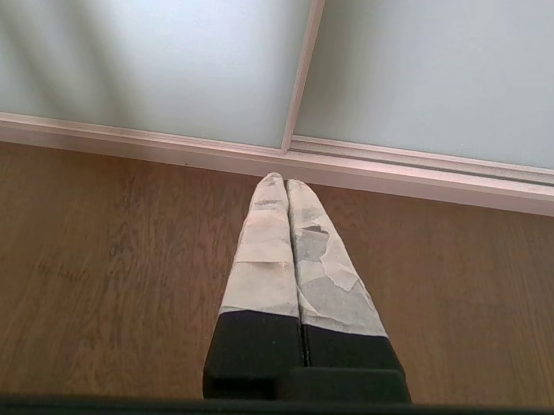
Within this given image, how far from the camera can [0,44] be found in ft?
1.887

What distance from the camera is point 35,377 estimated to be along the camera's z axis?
0.612 metres

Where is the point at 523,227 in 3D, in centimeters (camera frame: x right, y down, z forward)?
(57.2, 4.6, 89.5)

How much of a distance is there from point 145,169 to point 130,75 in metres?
0.247

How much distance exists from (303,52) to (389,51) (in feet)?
0.403

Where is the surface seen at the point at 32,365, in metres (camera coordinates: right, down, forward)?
(-0.433, 0.280, 0.619)

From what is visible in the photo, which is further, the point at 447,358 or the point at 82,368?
the point at 447,358

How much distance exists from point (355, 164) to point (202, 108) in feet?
1.110

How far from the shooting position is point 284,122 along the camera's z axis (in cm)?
71.1

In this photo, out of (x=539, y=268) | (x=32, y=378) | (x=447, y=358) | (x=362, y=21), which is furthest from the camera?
(x=539, y=268)

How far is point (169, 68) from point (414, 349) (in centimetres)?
68.6

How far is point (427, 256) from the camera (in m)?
0.826

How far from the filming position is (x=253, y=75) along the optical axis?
1.988 feet

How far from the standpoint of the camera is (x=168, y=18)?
516 millimetres

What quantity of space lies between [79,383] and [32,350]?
0.110 m

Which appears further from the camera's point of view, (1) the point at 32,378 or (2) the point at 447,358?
(2) the point at 447,358

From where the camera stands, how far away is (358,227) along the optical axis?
32.67 inches

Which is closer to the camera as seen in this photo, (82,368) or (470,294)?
(82,368)

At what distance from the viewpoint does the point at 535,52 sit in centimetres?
53.1

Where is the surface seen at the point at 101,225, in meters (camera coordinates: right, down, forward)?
(-0.366, 0.037, 0.750)

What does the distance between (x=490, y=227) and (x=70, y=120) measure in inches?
38.08

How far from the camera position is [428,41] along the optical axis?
1.727ft

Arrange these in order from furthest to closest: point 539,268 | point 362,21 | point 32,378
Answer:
point 539,268
point 32,378
point 362,21
